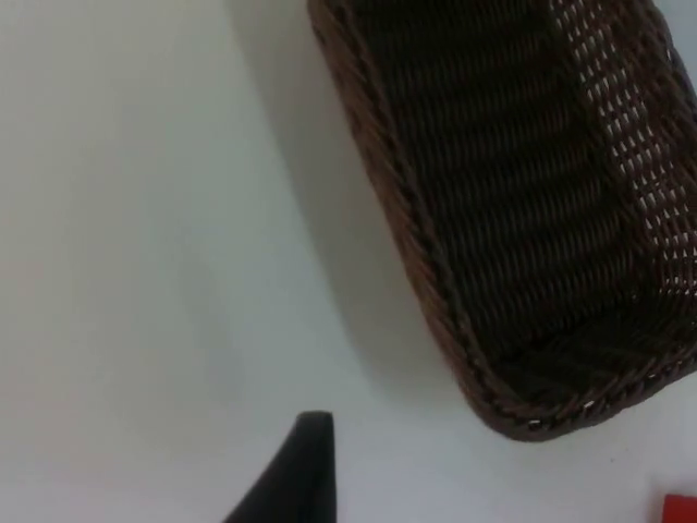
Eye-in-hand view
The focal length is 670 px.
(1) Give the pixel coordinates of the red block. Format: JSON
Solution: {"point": [681, 508]}
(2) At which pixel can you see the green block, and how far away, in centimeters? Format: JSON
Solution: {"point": null, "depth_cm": null}
